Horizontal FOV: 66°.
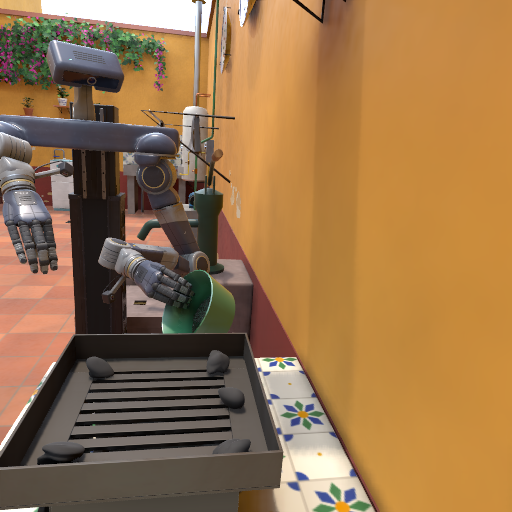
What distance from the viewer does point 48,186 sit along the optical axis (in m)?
7.211

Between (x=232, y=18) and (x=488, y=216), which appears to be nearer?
(x=488, y=216)

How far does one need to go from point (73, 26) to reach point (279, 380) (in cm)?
754.4

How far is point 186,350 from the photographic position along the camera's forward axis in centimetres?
71.3

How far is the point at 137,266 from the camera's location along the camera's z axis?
3.099 ft

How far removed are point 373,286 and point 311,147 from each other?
46.9cm

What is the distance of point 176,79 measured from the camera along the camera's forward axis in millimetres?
7092

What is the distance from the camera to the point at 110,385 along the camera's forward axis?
618 mm

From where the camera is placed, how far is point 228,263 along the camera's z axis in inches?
78.63

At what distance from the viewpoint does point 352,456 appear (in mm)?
699

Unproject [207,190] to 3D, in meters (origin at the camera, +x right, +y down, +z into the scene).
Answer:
(-0.214, -0.290, 1.747)

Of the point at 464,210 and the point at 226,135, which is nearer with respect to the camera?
the point at 464,210

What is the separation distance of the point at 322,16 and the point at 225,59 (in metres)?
2.405

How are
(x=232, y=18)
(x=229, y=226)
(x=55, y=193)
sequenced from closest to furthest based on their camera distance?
1. (x=229, y=226)
2. (x=232, y=18)
3. (x=55, y=193)

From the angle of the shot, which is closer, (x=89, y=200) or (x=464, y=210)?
(x=464, y=210)

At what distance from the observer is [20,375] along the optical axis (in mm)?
2070

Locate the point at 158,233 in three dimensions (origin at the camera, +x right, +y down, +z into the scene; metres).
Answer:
(-1.391, -0.321, 5.640)

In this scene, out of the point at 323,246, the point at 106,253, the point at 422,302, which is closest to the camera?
the point at 422,302

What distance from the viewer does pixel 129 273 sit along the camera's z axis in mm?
944

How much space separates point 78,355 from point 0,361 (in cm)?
190.9

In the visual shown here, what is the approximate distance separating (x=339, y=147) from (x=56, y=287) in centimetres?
317.0

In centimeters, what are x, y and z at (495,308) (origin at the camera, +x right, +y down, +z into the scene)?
(23.3, 5.1, 38.5)

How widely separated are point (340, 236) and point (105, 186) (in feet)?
2.810
